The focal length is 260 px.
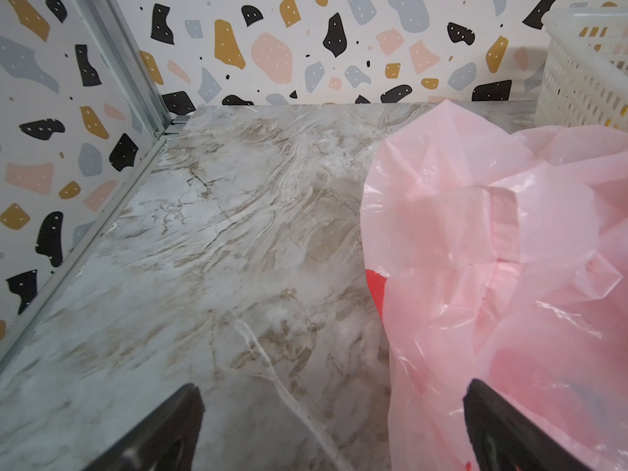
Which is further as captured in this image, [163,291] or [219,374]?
[163,291]

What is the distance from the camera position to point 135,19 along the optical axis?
0.372 metres

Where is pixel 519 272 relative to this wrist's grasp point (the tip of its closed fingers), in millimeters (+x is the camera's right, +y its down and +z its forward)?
(96, -36, 31)

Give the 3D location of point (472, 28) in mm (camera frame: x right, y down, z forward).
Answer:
(212, -257, 345)

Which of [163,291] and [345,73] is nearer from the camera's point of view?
[163,291]

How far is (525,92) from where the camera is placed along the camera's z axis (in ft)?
1.272

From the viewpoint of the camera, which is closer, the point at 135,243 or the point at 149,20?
the point at 135,243

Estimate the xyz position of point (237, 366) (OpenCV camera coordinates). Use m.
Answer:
(-0.049, 0.080, 0.173)

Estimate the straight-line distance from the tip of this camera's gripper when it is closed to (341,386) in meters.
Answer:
0.074

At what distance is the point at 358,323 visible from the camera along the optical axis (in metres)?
0.183

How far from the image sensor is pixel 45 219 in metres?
0.303

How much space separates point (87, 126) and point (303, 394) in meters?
0.397

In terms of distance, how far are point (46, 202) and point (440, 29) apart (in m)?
0.507

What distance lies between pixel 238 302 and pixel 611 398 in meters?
0.240

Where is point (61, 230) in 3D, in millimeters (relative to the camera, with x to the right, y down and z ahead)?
(-281, -5, 318)

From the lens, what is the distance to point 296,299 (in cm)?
20.0

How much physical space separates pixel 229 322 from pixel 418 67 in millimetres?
404

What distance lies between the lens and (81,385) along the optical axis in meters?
0.178

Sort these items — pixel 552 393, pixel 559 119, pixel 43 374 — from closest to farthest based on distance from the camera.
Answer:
pixel 552 393, pixel 43 374, pixel 559 119

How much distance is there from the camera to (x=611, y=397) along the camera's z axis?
13.5cm

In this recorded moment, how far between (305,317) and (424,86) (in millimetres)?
381

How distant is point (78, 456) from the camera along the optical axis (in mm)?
152

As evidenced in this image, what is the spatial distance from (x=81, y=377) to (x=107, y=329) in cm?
3.1

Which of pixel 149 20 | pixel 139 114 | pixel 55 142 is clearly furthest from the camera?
pixel 139 114

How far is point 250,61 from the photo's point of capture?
39.5cm

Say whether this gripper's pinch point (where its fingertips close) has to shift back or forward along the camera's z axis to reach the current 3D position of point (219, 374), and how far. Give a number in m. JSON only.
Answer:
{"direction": "forward", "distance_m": 0.078}

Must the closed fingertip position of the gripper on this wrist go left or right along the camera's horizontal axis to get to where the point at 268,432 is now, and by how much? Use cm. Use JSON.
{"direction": "left", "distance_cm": 3.2}
